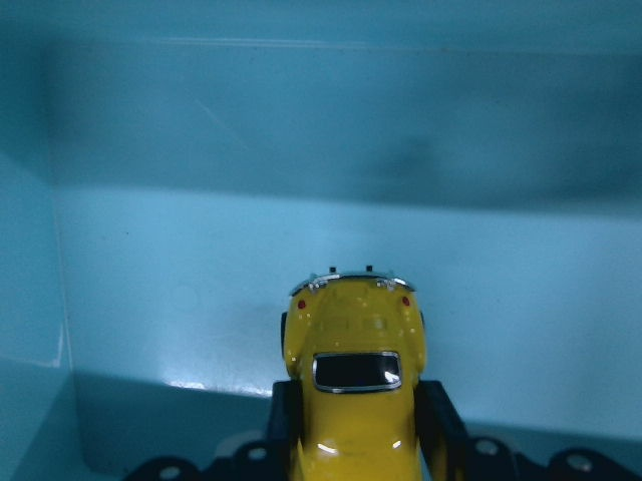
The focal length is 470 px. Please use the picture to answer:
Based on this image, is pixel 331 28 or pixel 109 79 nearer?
pixel 331 28

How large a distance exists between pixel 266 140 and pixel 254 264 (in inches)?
2.15

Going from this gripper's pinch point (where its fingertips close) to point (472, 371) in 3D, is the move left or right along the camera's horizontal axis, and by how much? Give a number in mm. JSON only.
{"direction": "right", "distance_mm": 55}

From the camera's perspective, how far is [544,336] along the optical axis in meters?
0.198

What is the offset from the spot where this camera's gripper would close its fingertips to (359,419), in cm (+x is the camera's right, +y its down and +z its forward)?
(-0.1, -0.6, -2.6)

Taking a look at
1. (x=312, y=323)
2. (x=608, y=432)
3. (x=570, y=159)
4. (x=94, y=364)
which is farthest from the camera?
(x=94, y=364)

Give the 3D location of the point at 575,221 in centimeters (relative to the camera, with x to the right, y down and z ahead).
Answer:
(10.0, -0.7, 18.5)

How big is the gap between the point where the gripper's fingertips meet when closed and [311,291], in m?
0.045

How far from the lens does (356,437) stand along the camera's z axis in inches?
5.28

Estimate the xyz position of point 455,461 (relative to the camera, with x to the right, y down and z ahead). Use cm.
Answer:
(3.2, 5.3, 11.2)

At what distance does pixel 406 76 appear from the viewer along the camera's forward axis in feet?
0.589

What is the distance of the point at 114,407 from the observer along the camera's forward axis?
9.41 inches

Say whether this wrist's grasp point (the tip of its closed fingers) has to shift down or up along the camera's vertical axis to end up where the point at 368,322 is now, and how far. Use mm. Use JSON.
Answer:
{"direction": "up", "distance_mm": 33}

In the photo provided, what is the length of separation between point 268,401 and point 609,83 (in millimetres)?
196

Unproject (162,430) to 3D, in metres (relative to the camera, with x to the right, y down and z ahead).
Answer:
(-0.082, 0.097, 0.239)

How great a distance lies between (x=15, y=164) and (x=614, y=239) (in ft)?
0.802

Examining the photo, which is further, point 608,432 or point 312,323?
point 608,432

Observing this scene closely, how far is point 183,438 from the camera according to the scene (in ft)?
0.781

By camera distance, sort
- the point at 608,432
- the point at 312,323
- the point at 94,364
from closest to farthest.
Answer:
the point at 312,323, the point at 608,432, the point at 94,364

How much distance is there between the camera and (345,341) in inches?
5.51

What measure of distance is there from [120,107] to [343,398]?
15.2 centimetres

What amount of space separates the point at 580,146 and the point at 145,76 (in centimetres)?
17.5

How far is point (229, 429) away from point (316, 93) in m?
0.166

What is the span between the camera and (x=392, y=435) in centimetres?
12.2

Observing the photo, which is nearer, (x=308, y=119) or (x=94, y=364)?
(x=308, y=119)

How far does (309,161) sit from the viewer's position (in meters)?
0.193

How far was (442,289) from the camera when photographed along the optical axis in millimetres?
199
